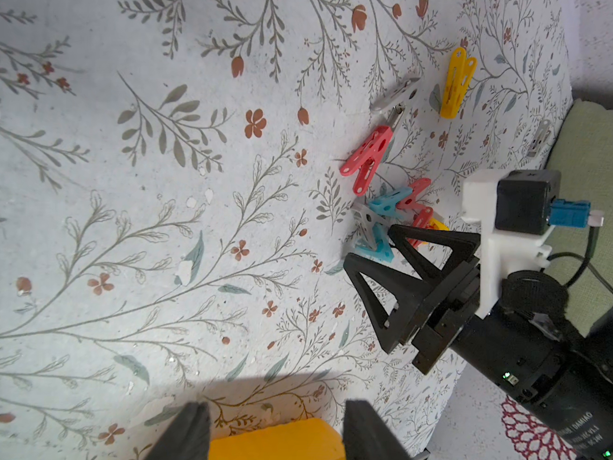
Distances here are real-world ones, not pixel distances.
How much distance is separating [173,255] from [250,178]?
0.216 feet

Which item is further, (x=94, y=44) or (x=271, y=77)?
(x=271, y=77)

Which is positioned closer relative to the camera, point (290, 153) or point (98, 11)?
point (98, 11)

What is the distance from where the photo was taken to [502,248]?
20.2 cm

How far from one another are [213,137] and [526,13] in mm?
399

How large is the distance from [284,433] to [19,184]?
0.281m

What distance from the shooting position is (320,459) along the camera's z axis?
27.4 centimetres

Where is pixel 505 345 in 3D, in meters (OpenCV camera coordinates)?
(0.134, 0.074, 0.220)

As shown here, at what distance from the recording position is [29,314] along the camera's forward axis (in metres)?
0.144

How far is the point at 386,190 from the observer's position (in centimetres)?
30.8

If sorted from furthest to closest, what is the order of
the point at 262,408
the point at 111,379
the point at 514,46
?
the point at 514,46, the point at 262,408, the point at 111,379

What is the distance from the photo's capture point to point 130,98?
14.8cm

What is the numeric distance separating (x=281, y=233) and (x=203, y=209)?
66mm

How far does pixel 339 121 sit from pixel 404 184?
11.7 cm

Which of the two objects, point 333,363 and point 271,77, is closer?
point 271,77

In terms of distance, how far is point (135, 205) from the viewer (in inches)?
6.39

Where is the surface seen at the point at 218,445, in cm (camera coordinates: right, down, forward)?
(-7.3, 16.5, 24.7)

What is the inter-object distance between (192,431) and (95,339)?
13.1cm

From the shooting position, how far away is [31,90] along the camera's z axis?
123 millimetres

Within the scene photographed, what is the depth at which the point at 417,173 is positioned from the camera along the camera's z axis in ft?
1.098

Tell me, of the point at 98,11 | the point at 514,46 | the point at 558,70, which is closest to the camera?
the point at 98,11

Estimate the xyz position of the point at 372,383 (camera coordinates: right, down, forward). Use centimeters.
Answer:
(8.8, 19.7, 43.0)

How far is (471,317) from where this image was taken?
22.6cm
